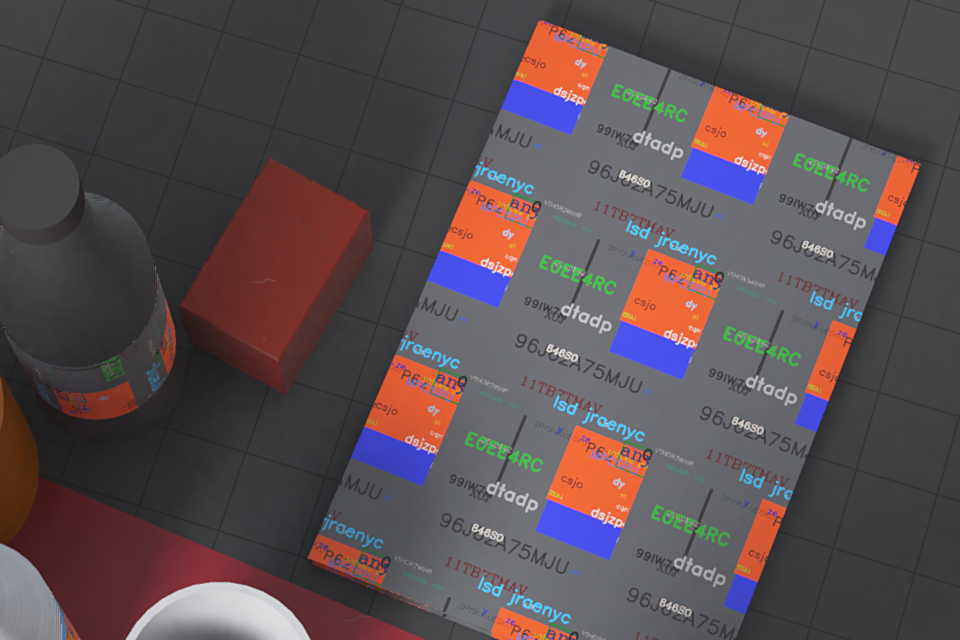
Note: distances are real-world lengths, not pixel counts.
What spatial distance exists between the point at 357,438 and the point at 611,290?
0.117 metres

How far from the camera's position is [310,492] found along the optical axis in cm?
129.0

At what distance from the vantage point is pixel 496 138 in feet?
4.335

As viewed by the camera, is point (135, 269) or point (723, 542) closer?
point (135, 269)

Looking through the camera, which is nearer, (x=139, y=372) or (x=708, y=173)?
(x=139, y=372)

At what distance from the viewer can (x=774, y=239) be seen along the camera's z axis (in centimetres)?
130.9

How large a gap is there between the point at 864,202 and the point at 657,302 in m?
0.094

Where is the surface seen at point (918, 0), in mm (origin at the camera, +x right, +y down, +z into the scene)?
(181, -132, 1349)

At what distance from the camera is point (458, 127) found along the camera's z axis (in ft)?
4.374

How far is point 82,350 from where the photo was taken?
1166mm

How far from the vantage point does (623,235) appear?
131.0cm

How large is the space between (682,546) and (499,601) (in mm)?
75

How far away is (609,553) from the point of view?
4.178ft

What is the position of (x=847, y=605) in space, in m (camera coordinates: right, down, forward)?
(0.143, 0.111, 1.278)

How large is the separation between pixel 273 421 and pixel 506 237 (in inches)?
4.67

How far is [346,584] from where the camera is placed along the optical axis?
128.0 cm
